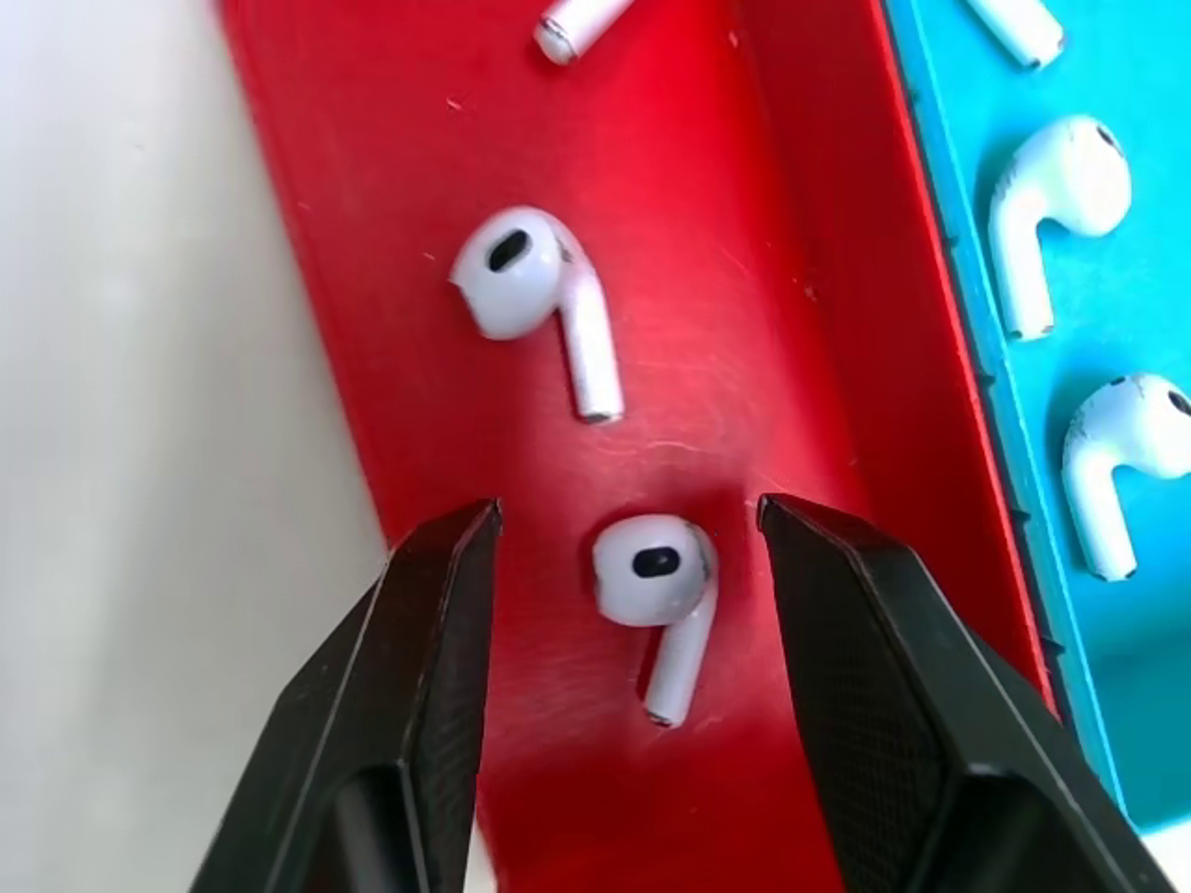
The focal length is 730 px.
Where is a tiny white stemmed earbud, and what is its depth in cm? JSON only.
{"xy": [655, 559], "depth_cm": 10.0}
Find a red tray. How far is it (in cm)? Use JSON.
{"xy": [726, 153], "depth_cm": 11.2}
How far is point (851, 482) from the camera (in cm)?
11.5
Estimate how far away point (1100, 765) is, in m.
0.088
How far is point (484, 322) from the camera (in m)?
0.098
